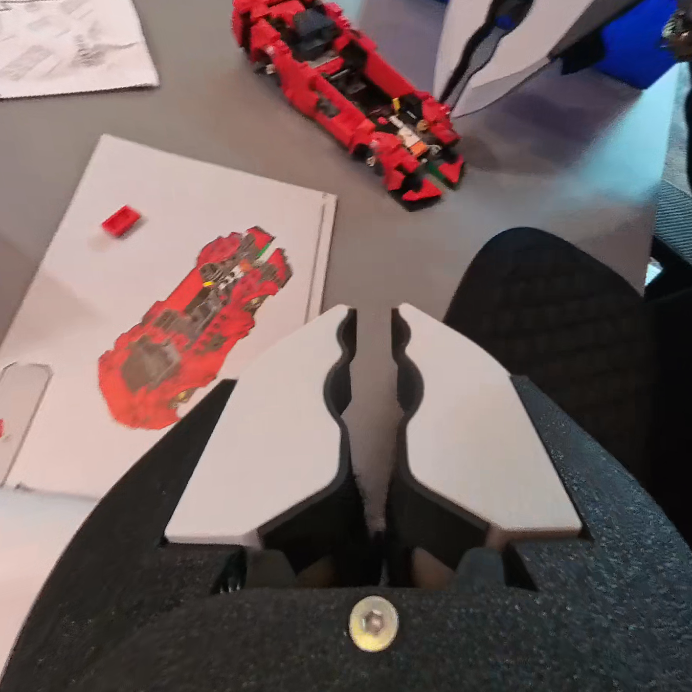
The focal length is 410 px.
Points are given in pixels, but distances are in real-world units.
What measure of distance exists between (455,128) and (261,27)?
0.142 meters

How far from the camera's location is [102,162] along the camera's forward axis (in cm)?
22.2

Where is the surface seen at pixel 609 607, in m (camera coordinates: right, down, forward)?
(0.035, 0.034, 0.053)

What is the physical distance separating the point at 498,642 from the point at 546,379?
0.608 ft

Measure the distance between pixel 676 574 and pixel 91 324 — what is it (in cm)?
21.2

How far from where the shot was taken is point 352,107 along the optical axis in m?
0.241

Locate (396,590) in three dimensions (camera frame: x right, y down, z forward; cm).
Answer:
(0.7, 3.1, 5.3)

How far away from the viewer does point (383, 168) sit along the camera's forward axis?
0.264 metres

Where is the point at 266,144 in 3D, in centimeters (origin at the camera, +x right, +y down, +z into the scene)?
(-4.6, -12.2, 25.1)

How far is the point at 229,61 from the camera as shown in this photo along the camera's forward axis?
0.269m

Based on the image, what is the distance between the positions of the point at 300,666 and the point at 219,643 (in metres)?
0.010

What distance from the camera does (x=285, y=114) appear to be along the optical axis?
0.861 ft

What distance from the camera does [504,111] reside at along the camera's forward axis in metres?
0.315

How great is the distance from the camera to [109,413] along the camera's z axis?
0.179 meters

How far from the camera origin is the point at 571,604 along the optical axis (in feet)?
0.175

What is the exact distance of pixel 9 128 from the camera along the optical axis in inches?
8.60
